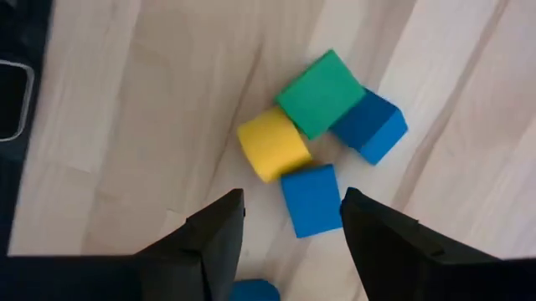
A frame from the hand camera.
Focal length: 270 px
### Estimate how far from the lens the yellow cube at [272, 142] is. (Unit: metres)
0.145

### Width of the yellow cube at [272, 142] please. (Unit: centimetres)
3.1

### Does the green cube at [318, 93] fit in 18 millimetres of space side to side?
No

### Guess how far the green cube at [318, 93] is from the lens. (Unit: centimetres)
14.1

